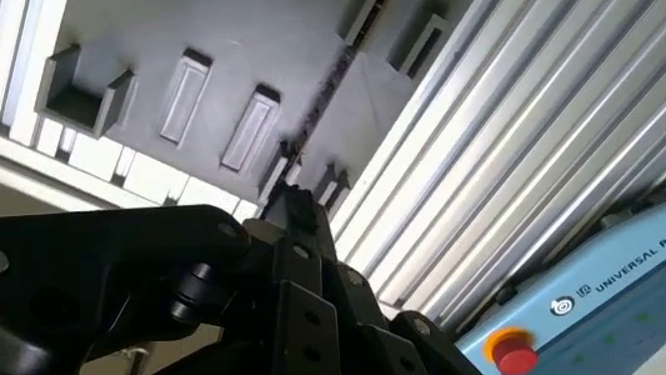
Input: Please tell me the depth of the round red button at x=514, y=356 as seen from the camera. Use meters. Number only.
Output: 0.355
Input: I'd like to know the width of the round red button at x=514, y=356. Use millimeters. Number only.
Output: 27
